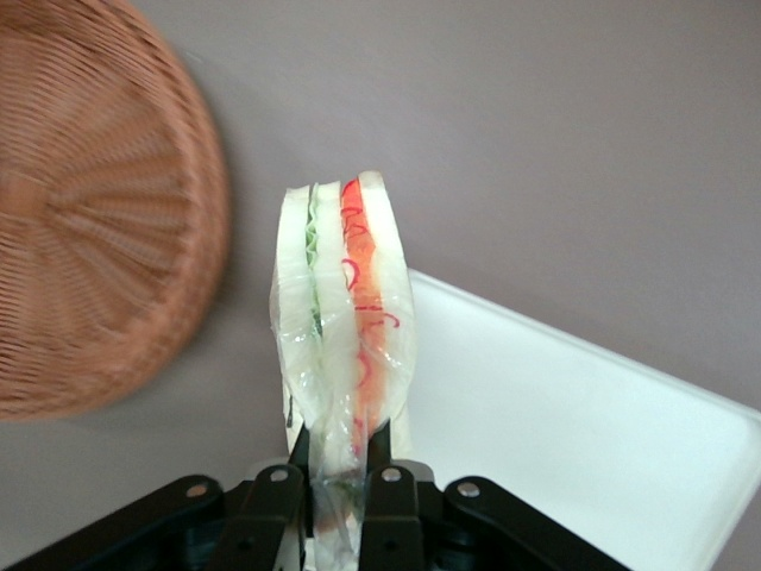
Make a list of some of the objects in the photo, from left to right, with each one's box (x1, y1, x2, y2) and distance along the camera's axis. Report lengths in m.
- brown wicker basket: [0, 0, 228, 420]; 0.327 m
- white rectangular tray: [409, 272, 761, 571]; 0.400 m

